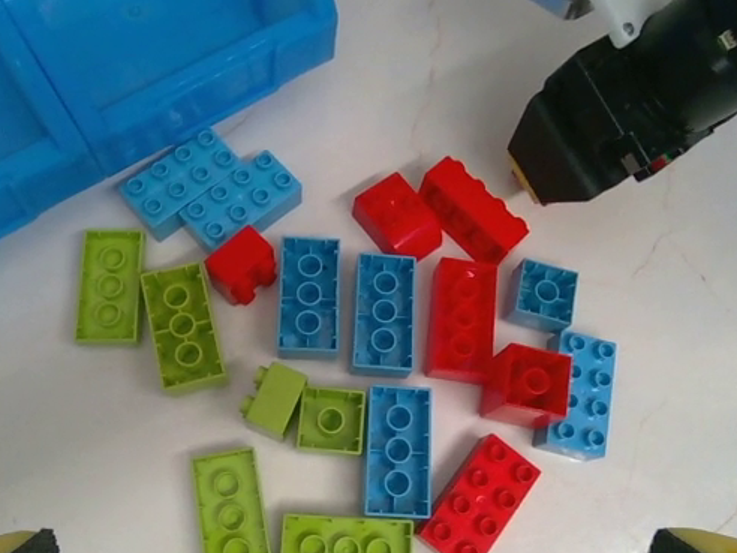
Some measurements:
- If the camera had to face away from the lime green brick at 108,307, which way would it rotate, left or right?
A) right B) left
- A)
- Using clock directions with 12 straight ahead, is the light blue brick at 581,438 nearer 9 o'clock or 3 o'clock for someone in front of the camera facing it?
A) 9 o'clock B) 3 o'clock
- A)
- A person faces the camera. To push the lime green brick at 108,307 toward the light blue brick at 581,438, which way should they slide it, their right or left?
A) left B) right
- A)
